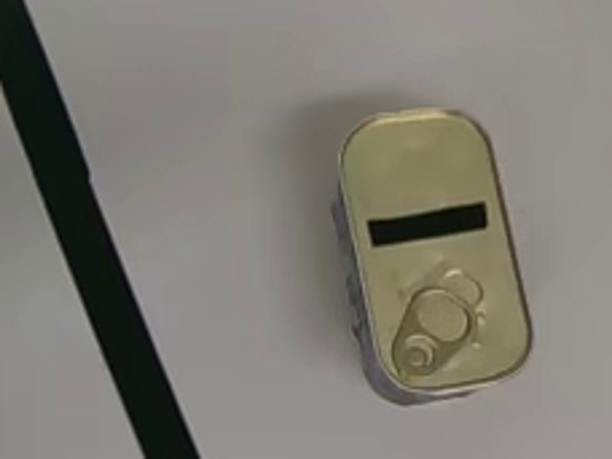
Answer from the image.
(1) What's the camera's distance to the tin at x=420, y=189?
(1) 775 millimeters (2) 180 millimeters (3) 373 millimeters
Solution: 3
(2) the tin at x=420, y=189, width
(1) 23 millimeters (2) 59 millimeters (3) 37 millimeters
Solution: 2
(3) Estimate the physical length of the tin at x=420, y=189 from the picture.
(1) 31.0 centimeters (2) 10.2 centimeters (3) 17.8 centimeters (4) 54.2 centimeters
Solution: 2
